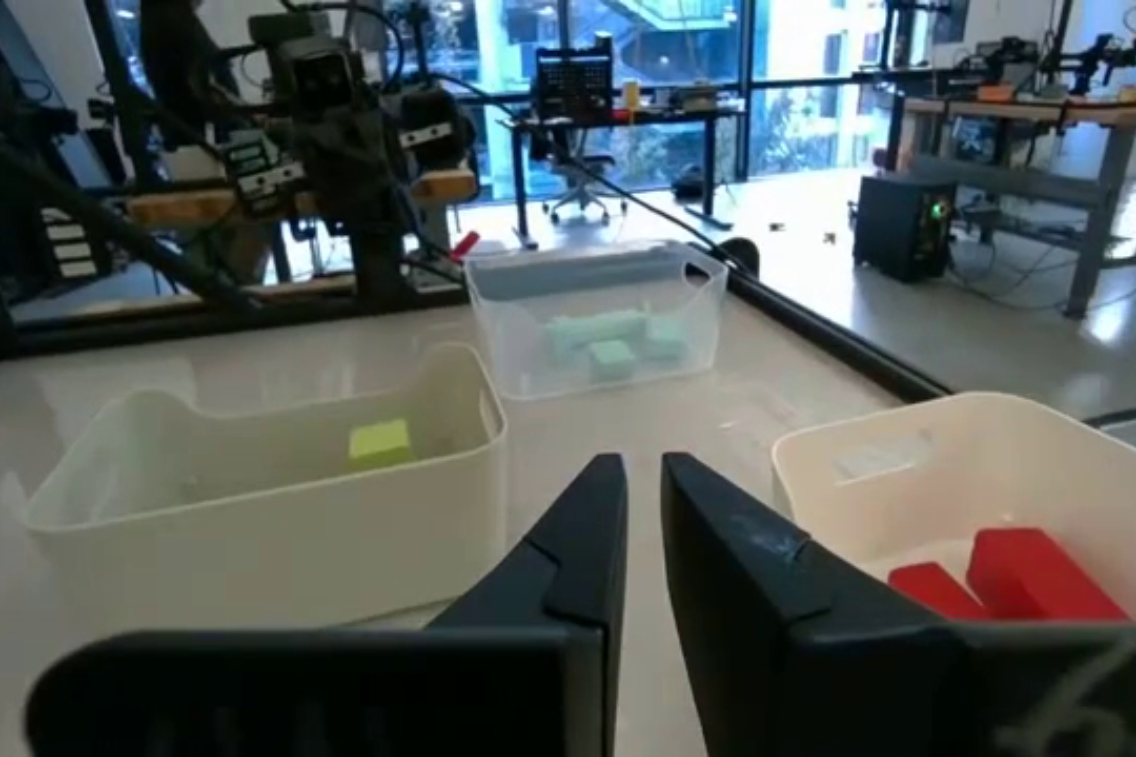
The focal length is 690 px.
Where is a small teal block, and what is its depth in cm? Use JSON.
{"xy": [611, 354], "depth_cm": 52.9}
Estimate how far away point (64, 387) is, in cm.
57.9
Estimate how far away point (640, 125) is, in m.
4.037
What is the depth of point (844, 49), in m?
4.243
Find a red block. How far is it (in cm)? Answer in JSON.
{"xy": [1027, 581], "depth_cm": 27.1}
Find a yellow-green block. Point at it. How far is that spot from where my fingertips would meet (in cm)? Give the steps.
Where the fingertips would meet: pixel (656, 488), depth ≈ 10.9 cm
Yellow-green block: pixel (377, 442), depth ≈ 34.1 cm
Ahead = object depth - fingertip depth = 34.1 - 10.9 = 23.2 cm
Right of the fingertips ≈ -11.7 cm
Down from the fingertips ≈ 1.7 cm
Distance = sqrt(ahead^2 + right^2 + down^2) = sqrt(23.2^2 + (-11.7)^2 + 1.7^2) = 26.0 cm
